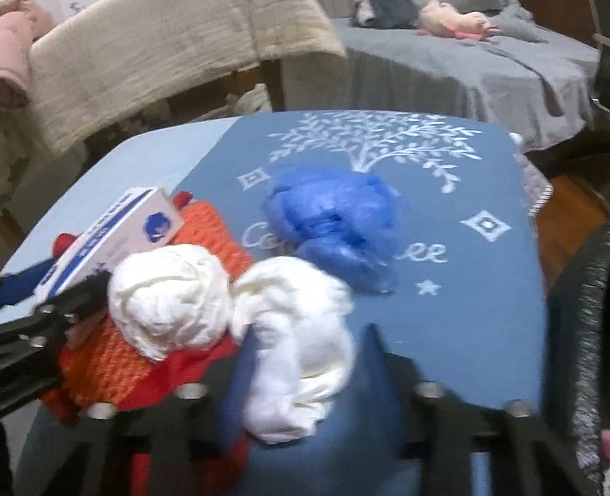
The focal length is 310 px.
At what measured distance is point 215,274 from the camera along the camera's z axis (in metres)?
0.129

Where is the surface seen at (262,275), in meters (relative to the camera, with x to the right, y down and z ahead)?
(-0.016, 0.010, 0.119)

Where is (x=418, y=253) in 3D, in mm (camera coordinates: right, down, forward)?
(66, 3, 172)

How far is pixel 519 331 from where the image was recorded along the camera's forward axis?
124 mm

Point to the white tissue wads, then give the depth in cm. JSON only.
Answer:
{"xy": [219, 307], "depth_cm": 12.2}

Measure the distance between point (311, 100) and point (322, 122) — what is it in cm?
34.9

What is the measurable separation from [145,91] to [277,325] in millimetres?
606

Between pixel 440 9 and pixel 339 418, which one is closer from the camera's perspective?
pixel 339 418

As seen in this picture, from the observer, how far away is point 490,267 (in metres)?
0.153

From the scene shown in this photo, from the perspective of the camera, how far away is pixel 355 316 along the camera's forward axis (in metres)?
0.152

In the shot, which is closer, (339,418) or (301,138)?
(339,418)

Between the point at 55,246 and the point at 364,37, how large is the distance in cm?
124.7

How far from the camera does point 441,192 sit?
20.5cm

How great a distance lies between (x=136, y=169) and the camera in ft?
1.140

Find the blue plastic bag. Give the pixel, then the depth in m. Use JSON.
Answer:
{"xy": [335, 227], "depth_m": 0.159}

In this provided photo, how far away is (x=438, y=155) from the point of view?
0.240 meters

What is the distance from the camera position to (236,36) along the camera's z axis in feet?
1.639

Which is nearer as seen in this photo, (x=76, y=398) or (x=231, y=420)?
(x=231, y=420)

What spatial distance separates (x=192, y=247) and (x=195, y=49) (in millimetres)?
546
